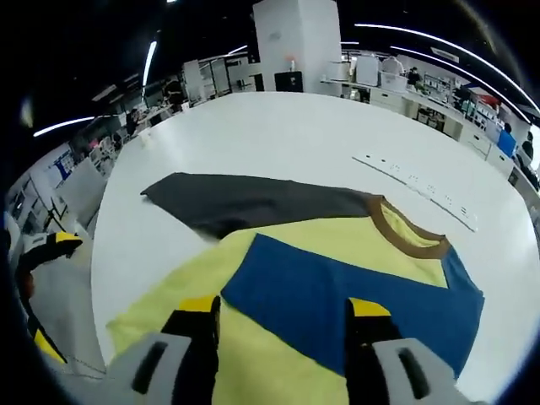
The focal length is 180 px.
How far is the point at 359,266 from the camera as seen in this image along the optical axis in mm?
172

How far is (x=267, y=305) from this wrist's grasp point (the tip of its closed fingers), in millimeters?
46

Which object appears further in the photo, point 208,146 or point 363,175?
point 208,146

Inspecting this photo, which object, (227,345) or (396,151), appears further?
(396,151)

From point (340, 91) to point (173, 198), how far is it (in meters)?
2.84

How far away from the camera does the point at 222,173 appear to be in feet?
1.08

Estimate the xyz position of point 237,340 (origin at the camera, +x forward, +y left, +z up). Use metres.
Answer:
(0.134, 0.039, -0.116)

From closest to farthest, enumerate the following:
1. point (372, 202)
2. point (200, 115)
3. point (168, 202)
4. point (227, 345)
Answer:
point (227, 345) → point (372, 202) → point (168, 202) → point (200, 115)

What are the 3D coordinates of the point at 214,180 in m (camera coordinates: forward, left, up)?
(0.313, 0.121, 0.069)

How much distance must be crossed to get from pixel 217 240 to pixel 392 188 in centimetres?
28.7

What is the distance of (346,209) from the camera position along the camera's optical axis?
229 millimetres

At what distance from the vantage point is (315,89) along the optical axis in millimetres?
2004

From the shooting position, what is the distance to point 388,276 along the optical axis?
15.7cm

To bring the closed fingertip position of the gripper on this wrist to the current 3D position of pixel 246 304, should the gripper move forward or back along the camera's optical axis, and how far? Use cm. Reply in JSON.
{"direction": "forward", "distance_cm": 3.0}

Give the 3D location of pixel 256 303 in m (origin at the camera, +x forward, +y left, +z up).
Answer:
(0.157, 0.021, -0.084)

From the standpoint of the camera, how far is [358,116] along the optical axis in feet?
1.73

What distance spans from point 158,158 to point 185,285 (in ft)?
1.64

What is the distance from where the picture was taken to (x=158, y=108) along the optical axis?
11.549ft

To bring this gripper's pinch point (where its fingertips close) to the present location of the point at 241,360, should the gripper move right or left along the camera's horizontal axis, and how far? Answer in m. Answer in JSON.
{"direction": "left", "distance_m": 0.045}

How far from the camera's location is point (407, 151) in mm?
343

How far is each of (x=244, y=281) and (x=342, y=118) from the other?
22.86 inches

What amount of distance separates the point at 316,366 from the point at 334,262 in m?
0.11

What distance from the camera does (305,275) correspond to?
17.1cm

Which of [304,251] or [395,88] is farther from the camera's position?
[395,88]

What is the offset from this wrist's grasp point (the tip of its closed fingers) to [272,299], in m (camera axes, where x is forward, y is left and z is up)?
(0.031, 0.017, -0.024)

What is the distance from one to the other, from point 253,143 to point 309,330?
40.7cm

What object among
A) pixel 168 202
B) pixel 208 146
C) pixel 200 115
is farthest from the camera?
pixel 200 115
